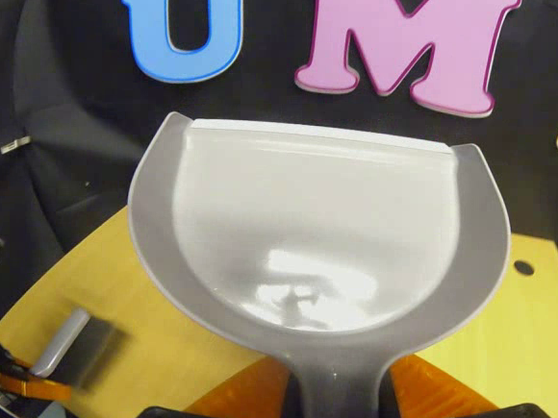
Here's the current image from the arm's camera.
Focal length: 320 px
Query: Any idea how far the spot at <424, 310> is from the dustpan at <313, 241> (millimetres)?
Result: 76 mm
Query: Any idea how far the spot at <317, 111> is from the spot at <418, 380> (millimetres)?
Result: 522 mm
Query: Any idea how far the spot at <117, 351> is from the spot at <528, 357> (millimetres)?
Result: 640 mm
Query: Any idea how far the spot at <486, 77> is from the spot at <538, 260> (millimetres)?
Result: 442 mm
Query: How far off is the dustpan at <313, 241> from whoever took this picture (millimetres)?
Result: 171 mm
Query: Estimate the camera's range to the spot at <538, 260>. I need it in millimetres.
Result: 465 mm
